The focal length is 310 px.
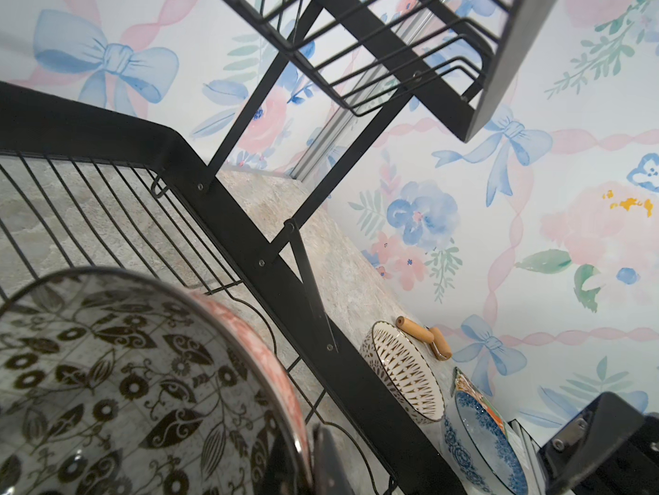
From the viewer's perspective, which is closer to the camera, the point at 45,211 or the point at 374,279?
the point at 45,211

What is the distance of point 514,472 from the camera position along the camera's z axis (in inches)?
15.76

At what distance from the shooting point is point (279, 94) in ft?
1.827

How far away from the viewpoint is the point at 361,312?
0.507 meters

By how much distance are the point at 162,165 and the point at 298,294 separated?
18.6 cm

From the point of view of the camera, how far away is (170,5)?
0.319 meters

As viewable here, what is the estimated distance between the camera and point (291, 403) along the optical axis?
0.242 ft

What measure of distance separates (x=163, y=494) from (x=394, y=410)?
0.635 feet

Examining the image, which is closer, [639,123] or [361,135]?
[361,135]

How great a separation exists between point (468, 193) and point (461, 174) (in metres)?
0.041

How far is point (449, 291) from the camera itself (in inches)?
28.72

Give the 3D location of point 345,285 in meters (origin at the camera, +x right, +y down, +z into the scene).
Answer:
(0.025, 0.061, 0.533)

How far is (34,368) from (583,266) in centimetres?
80.3

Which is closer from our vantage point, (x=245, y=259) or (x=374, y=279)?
(x=245, y=259)

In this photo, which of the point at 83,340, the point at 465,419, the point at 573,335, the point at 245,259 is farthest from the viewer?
the point at 573,335

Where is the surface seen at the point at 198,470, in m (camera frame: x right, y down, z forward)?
(-0.052, 0.083, 0.118)

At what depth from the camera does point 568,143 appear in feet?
2.090

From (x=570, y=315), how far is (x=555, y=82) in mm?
417

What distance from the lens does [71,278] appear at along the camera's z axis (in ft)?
0.295

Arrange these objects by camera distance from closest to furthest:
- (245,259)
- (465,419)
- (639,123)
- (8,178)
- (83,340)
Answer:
1. (83,340)
2. (8,178)
3. (245,259)
4. (465,419)
5. (639,123)

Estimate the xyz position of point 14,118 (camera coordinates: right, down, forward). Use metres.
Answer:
(-0.203, -0.078, 0.191)

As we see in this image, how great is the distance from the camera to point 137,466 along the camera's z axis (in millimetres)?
116

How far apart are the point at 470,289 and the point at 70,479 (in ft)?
2.392
